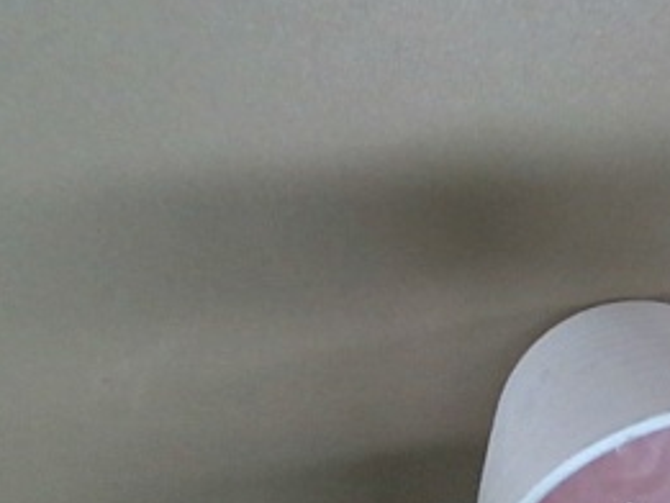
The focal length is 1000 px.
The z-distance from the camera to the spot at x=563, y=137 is 19.8 centimetres.
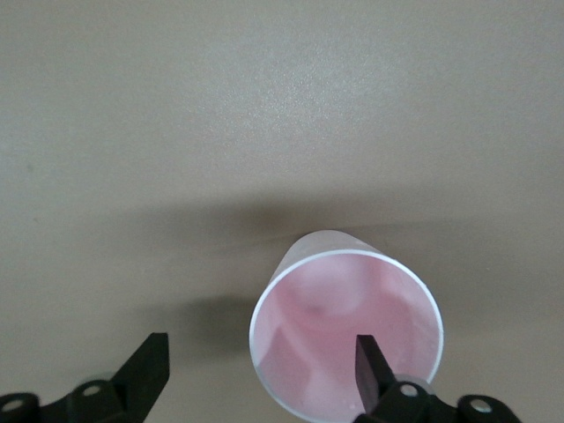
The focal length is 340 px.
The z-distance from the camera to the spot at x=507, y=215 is 20.4 centimetres.
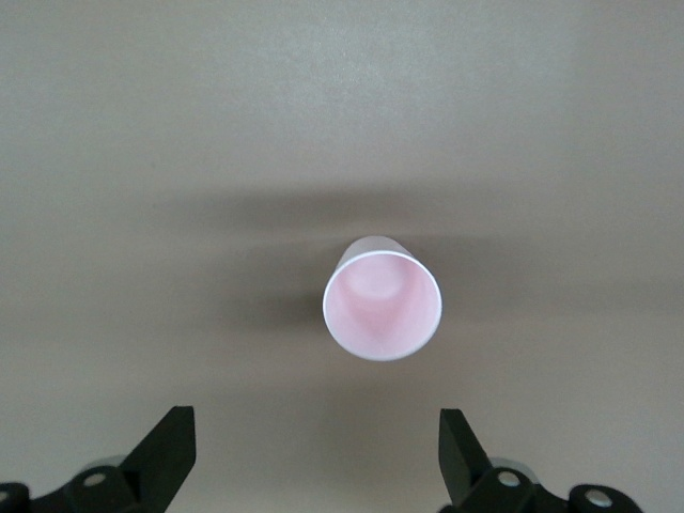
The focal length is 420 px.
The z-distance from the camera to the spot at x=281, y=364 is 36.9 centimetres.
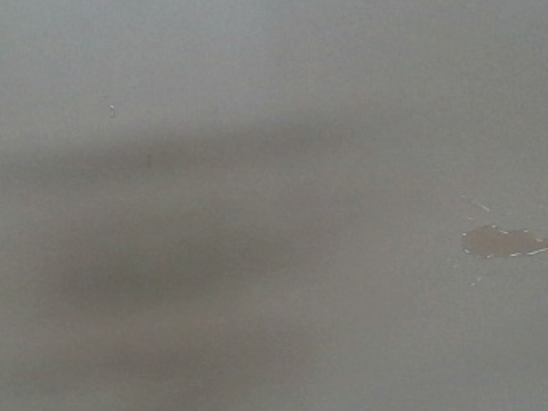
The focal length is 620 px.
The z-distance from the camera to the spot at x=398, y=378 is 59.7 centimetres.
